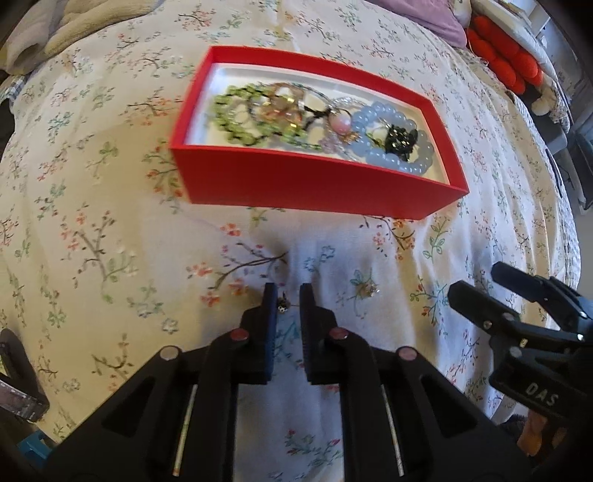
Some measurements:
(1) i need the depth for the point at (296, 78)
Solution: Somewhere near 13.0 centimetres.
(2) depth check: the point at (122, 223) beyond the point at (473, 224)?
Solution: No.
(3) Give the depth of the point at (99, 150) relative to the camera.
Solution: It's about 12.8 centimetres away.
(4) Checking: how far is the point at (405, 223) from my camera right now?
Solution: I'd say 16.4 centimetres.
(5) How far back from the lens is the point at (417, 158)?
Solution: About 13.9 centimetres from the camera.
